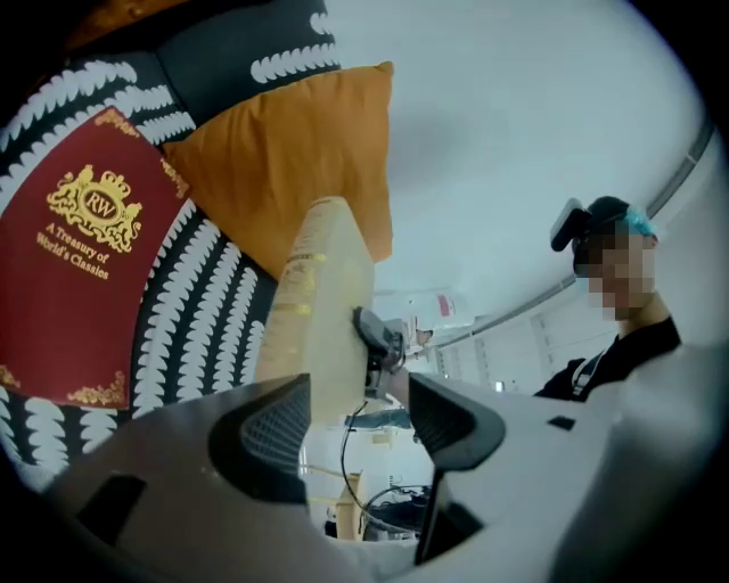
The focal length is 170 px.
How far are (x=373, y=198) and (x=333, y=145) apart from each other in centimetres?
13.3

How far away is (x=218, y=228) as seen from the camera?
0.223 metres

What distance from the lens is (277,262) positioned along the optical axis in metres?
0.337

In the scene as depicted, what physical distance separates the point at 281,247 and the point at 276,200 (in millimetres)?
99

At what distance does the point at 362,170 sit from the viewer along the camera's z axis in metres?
0.249

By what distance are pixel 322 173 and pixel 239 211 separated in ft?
0.470

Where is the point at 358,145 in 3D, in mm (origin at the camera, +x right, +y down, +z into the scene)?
(-9, -218, 212)

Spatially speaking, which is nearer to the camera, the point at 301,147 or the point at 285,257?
the point at 301,147

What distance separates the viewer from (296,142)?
181mm

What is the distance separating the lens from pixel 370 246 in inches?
17.27

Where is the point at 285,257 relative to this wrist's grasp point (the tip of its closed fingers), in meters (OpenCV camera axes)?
(-0.173, -0.122, 0.228)

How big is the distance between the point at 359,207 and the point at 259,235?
0.628ft

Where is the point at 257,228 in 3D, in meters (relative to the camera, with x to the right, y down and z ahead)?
(-0.182, -0.107, 0.258)

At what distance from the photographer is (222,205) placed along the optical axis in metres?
0.201

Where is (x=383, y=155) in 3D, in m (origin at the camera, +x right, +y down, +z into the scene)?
(0.033, -0.239, 0.256)

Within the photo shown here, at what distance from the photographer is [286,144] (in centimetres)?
17.7

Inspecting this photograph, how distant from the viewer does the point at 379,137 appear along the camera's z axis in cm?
22.4

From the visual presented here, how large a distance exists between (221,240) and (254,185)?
0.111 metres

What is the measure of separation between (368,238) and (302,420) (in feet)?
1.259

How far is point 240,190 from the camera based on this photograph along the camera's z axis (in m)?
0.198

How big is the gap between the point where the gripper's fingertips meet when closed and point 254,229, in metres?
0.292
